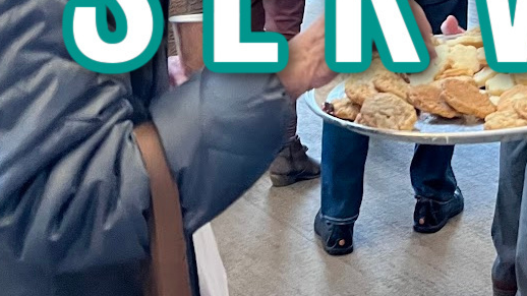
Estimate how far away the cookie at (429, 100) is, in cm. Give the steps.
Edges: (408, 86), (457, 116)
True size ≈ 7.0 cm
Size in the image = √((457 - 408)² + (116 - 86)²) = 57 px
Focal length ≈ 1170 px
Distance from the camera = focal length × true size / size in the image = 1170 × 7.0 / 57 = 143.7 cm
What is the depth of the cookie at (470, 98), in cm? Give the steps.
Edges: (446, 77), (484, 118)
True size ≈ 6.9 cm
Size in the image = √((484 - 446)² + (118 - 77)²) = 56 px
Distance from the camera = focal length × true size / size in the image = 1170 × 6.9 / 56 = 144.2 cm
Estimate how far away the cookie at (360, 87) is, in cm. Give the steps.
Edges: (351, 74), (361, 106)
True size ≈ 4.1 cm
Size in the image = √((361 - 351)² + (106 - 74)²) = 34 px
Distance from the camera = focal length × true size / size in the image = 1170 × 4.1 / 34 = 141.1 cm
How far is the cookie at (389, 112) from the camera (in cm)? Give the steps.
Edges: (360, 106), (417, 116)
True size ≈ 6.9 cm
Size in the image = √((417 - 360)² + (116 - 106)²) = 58 px
Distance from the camera = focal length × true size / size in the image = 1170 × 6.9 / 58 = 139.2 cm
